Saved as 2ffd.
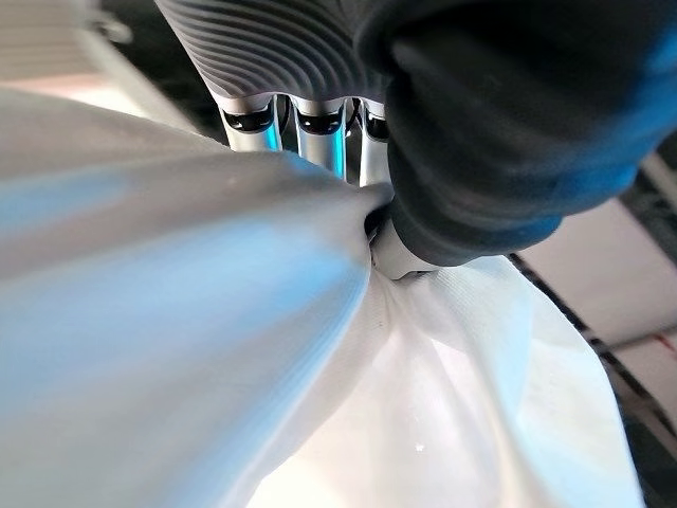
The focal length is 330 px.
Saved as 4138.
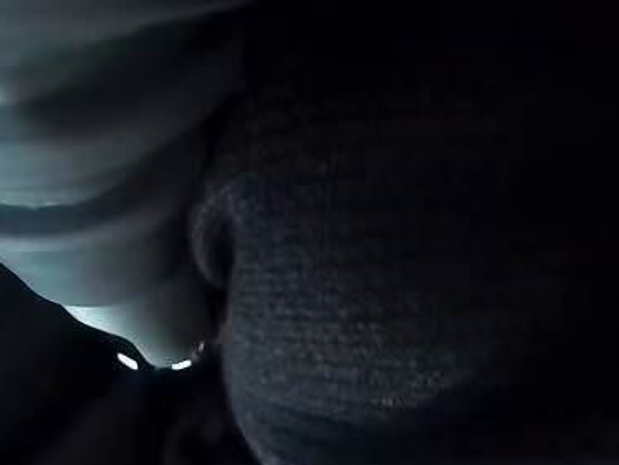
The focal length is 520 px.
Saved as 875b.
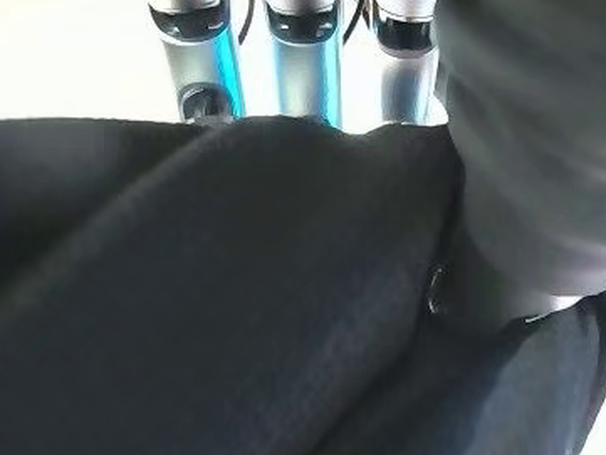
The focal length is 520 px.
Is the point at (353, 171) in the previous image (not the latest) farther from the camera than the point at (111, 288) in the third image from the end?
No
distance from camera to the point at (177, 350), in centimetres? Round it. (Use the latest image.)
6 cm
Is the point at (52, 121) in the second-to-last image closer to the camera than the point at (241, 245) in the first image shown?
Yes
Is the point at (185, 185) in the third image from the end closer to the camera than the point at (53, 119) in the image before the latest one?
No
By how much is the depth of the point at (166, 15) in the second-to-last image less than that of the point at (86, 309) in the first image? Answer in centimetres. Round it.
2 cm
